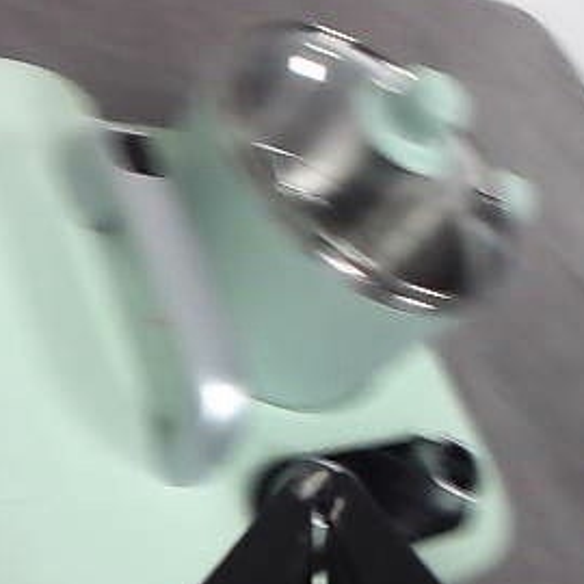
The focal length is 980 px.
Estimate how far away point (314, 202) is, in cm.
42.0
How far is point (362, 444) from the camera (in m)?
0.448
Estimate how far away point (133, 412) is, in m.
0.340
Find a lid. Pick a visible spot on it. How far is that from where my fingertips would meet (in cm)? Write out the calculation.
Where the fingertips would meet: pixel (327, 507), depth ≈ 12.3 cm
Lid: pixel (353, 141), depth ≈ 41.3 cm
Forward = object depth - fingertip depth = 41.3 - 12.3 = 29.0 cm
Right of the fingertips ≈ 1.4 cm
Down from the fingertips ≈ -8.4 cm
Straight-line distance = √(forward² + right² + down²) = √(29.0² + 1.4² + (-8.4)²) = 30.2 cm
